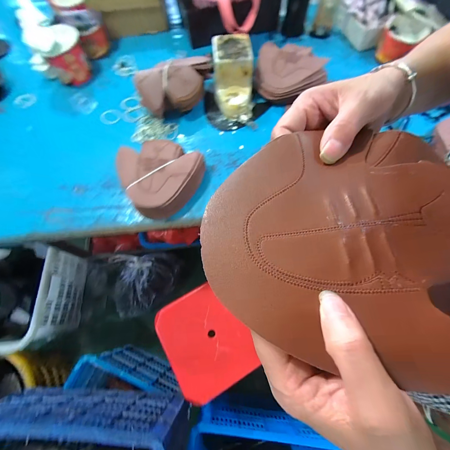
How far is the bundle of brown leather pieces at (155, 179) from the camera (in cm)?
55.8
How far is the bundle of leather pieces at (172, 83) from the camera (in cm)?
63.4
